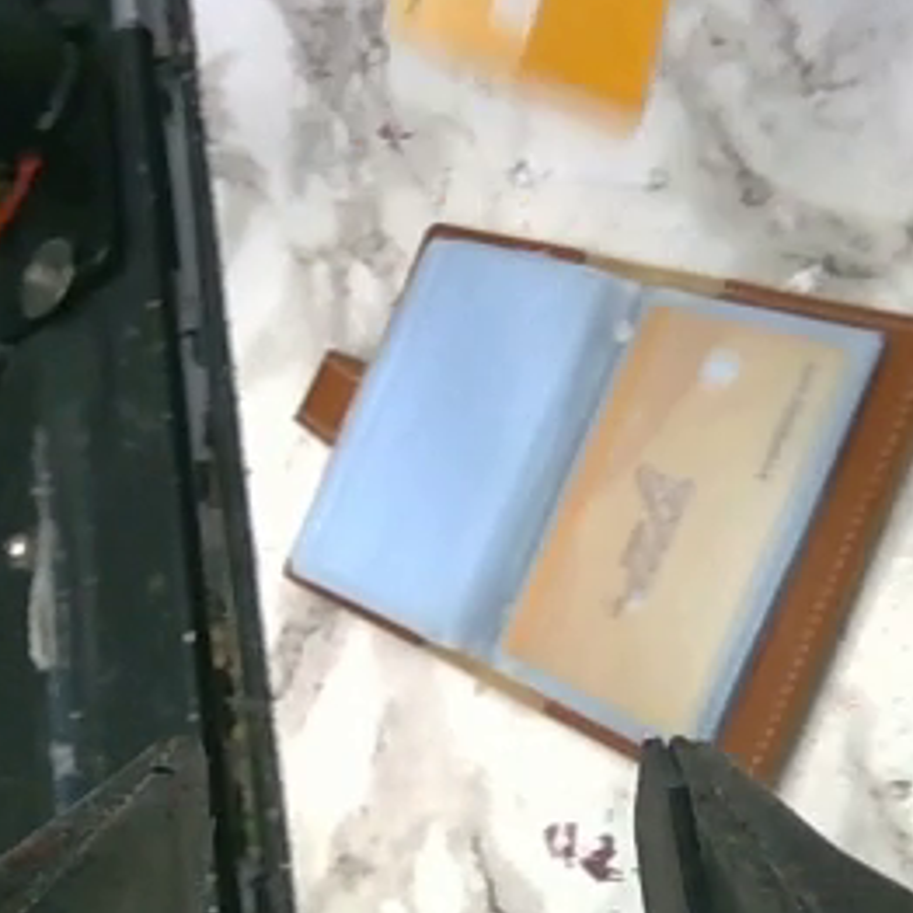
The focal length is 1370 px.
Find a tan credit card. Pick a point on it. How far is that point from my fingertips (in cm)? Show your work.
Where the fingertips would meet: pixel (431, 775), depth: about 14.9 cm
Tan credit card: pixel (719, 419), depth: about 28.8 cm
Ahead = object depth - fingertip depth = 28.8 - 14.9 = 13.9 cm
Right of the fingertips: about 5.5 cm
Down from the fingertips: about -5.6 cm
Total distance = sqrt(ahead^2 + right^2 + down^2) = sqrt(13.9^2 + 5.5^2 + (-5.6)^2) = 16.0 cm
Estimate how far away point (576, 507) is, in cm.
30.7
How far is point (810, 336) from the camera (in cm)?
28.0
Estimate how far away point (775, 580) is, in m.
0.271
